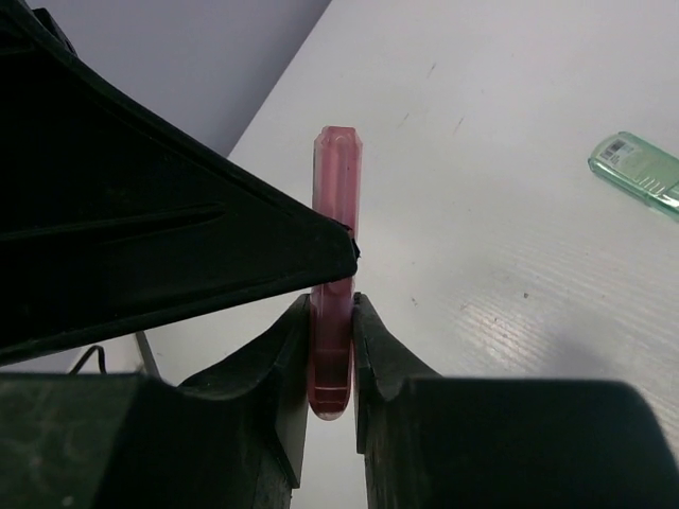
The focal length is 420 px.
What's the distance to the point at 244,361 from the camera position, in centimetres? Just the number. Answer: 8.7
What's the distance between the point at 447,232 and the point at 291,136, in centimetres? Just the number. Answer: 28.7
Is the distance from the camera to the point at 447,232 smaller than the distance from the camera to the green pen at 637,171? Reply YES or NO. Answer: NO
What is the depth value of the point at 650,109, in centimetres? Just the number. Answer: 24.3
